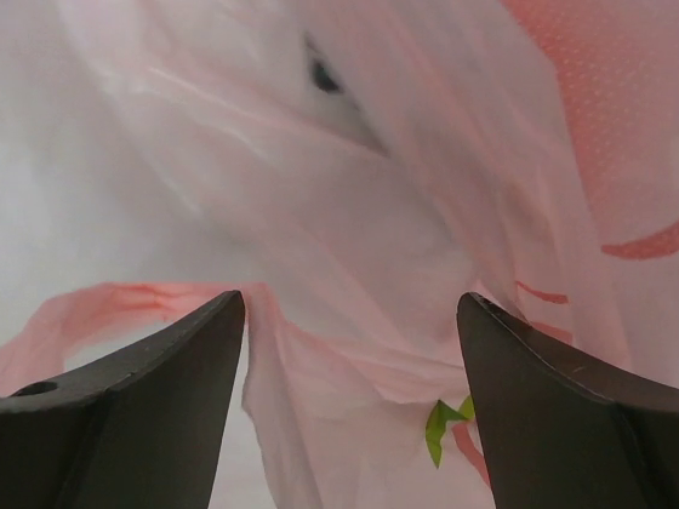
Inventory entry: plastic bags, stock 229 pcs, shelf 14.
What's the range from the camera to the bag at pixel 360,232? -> roughly 23.1cm
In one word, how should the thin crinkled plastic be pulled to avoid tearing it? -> Gently
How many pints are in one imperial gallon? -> 8 pints
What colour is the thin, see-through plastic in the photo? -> The thin plastic is a pale, translucent pink.
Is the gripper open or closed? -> The gripper is open, with a wide gap between its two fingers.
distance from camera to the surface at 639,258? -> roughly 20.6cm
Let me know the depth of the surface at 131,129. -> roughly 22.6cm
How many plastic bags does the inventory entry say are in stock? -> The entry lists 229 pcs in stock.
